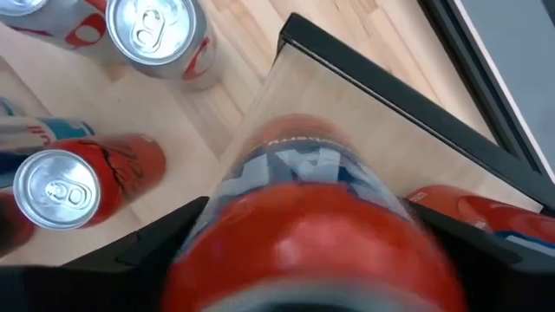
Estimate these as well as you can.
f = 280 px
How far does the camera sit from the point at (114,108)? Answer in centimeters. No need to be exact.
about 29 cm
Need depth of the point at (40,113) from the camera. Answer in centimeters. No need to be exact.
about 29 cm
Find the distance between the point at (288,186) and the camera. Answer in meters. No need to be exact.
about 0.07 m
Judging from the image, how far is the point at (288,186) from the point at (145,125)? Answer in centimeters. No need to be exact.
about 28 cm
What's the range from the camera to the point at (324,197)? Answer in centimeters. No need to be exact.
about 6 cm
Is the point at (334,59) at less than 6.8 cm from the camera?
no
